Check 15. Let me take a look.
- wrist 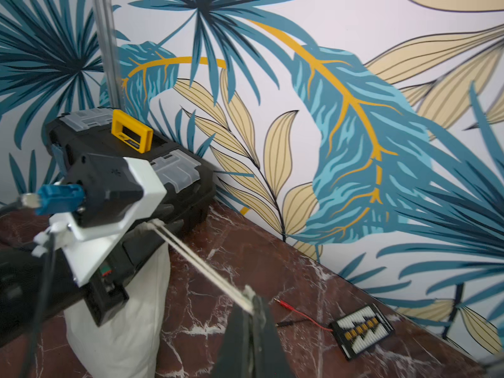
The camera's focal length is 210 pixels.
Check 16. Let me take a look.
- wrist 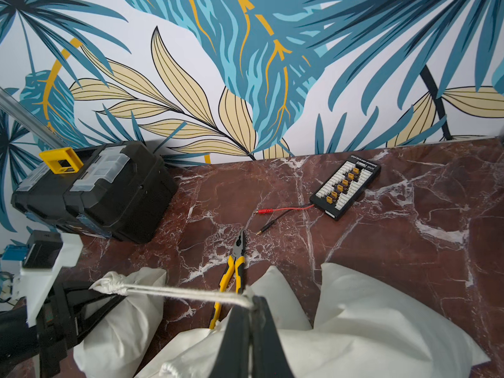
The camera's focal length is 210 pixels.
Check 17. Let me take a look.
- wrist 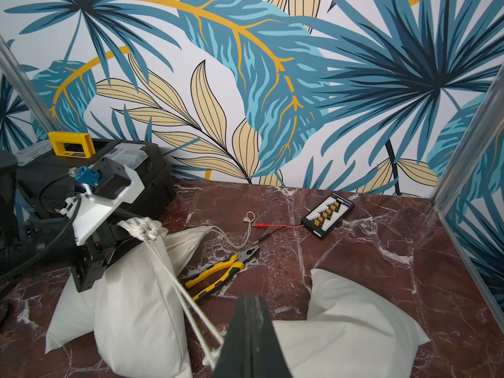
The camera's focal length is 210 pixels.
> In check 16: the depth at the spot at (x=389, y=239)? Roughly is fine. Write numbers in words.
Three hundred sixty-eight millimetres
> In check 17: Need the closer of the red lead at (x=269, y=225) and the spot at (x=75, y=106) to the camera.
The red lead at (x=269, y=225)
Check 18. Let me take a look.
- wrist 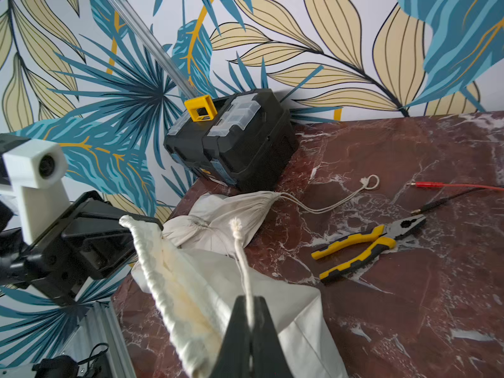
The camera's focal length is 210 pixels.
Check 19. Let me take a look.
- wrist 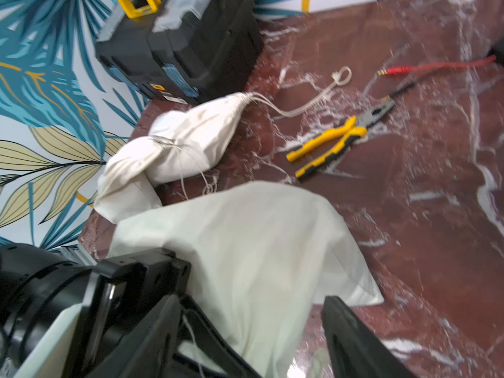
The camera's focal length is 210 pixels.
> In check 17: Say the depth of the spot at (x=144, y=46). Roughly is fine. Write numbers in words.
Five hundred seventeen millimetres
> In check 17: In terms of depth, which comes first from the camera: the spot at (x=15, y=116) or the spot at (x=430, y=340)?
The spot at (x=430, y=340)
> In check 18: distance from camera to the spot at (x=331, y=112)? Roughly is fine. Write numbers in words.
Five hundred fifty-seven millimetres
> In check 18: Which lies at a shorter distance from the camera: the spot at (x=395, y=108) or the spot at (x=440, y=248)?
The spot at (x=440, y=248)
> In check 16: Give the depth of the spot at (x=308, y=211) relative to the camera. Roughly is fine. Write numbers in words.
Four hundred fifty millimetres
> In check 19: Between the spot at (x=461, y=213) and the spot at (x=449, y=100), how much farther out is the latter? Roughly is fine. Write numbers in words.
Forty-one millimetres
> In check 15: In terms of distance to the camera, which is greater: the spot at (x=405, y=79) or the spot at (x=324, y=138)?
The spot at (x=324, y=138)
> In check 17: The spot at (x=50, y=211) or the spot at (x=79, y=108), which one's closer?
The spot at (x=50, y=211)
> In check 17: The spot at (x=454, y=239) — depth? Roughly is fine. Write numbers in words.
Five hundred one millimetres
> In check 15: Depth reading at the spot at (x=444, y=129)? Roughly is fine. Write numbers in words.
Three hundred seventy-one millimetres
